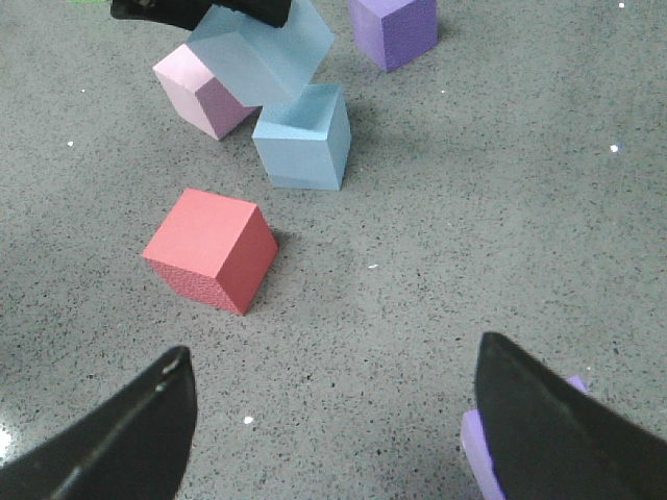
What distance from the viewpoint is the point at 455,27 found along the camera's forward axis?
1.701ft

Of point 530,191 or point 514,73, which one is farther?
point 514,73

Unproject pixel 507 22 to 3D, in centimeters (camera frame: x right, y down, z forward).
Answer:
(17.4, -21.3, 51.0)

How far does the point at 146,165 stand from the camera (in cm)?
48.5

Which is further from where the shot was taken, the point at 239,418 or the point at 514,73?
the point at 514,73

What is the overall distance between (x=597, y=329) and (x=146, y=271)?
33.3cm

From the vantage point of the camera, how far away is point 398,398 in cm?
32.9

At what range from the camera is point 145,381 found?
0.317ft

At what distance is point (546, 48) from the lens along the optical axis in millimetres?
481

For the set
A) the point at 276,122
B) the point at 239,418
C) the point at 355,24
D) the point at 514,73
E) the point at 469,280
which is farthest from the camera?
the point at 355,24

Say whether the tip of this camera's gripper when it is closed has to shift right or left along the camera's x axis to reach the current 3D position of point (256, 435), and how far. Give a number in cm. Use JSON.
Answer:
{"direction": "left", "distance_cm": 5.0}

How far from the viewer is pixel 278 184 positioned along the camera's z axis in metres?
0.442

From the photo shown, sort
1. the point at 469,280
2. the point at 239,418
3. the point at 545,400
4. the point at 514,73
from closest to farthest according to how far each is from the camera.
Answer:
the point at 545,400, the point at 239,418, the point at 469,280, the point at 514,73

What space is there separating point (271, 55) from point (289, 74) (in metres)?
0.018

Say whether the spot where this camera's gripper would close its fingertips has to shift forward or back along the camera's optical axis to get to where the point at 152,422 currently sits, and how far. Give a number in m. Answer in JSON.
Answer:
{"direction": "back", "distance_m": 0.026}

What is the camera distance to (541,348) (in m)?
0.331

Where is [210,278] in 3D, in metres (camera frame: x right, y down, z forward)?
(-0.078, 0.026, 0.334)

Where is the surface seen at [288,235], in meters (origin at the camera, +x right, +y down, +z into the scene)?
(-0.034, -0.002, 0.413)

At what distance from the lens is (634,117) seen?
16.54 inches

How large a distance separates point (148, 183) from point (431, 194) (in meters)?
0.255

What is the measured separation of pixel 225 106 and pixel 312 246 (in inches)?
6.45

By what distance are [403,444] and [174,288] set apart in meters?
0.197

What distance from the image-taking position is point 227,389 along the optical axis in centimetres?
35.2

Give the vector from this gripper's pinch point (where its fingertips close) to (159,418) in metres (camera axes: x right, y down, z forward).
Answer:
(-0.034, 0.001, -0.022)

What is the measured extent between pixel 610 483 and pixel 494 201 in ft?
1.150

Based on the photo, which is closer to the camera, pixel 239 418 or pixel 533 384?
pixel 533 384

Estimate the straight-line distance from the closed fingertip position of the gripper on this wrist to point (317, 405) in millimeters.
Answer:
232
